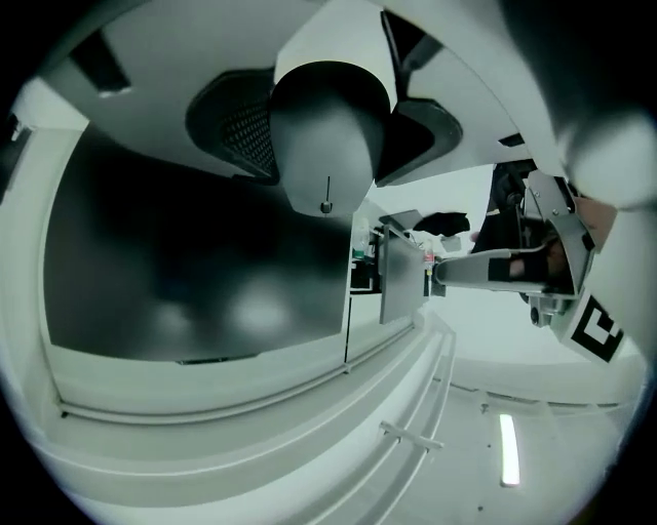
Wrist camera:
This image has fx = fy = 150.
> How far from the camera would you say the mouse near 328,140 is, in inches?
2.4
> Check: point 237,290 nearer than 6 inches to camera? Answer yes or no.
no
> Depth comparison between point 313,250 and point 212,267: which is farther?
point 313,250
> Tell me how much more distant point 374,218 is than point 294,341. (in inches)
17.8
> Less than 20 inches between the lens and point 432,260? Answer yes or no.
no
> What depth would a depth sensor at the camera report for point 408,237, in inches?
33.7
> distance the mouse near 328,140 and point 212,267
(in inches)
7.7
